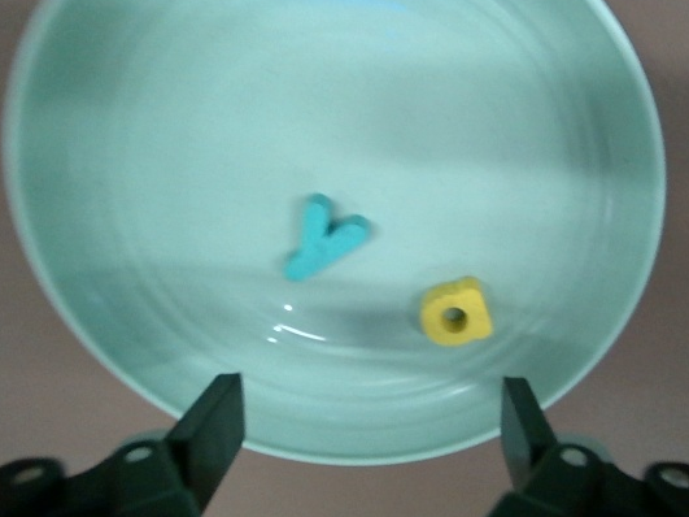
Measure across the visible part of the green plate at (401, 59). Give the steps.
Actual size ≈ 19.4 cm
Opposite edges: (7, 180), (663, 180)
Size in the image = 663 - 7 = 656 px
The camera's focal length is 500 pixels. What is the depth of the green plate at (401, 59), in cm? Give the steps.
Distance from the camera = focal length × actual size / size in the image = 500 × 19.4 / 656 = 14.8 cm
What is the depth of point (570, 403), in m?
0.216
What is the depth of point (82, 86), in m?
0.147
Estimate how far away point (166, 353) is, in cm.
19.1
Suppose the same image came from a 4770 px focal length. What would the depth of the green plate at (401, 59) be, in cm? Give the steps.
Distance from the camera = focal length × actual size / size in the image = 4770 × 19.4 / 656 = 141.1 cm
